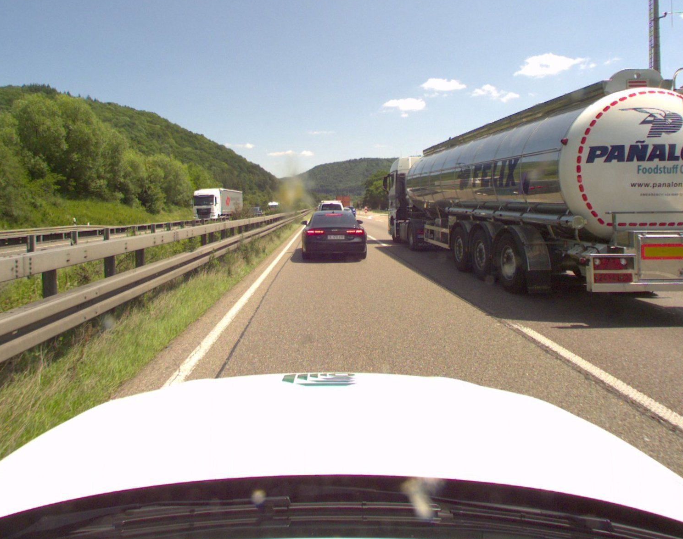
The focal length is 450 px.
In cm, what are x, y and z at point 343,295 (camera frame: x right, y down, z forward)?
(1, 41, 774)

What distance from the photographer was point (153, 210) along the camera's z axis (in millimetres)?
62982

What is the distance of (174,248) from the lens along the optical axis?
9.88 m

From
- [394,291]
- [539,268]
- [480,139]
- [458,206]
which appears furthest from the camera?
[458,206]

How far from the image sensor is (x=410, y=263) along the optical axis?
12.1 m

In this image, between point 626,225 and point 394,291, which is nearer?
point 626,225

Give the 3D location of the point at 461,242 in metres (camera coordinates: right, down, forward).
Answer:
(2.72, -0.64, 10.38)

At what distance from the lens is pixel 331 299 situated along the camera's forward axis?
24.5ft

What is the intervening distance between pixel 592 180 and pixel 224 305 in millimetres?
5483

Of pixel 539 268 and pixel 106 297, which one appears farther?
pixel 539 268

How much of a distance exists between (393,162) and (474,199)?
9886 mm

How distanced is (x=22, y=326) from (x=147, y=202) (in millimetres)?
66947

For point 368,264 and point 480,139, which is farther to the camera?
point 368,264

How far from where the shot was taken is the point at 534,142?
720 cm

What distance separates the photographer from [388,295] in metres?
7.69

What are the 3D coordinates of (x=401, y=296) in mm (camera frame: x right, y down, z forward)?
(1010, 419, 7866)

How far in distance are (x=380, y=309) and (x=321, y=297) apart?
1241mm

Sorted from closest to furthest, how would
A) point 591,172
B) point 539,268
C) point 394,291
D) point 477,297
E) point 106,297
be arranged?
point 106,297, point 591,172, point 539,268, point 477,297, point 394,291

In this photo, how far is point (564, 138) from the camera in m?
6.41

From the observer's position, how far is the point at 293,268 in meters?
11.2

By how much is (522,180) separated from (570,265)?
1.60 m

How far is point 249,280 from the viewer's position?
942 centimetres

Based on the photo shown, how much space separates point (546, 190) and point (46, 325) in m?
6.67
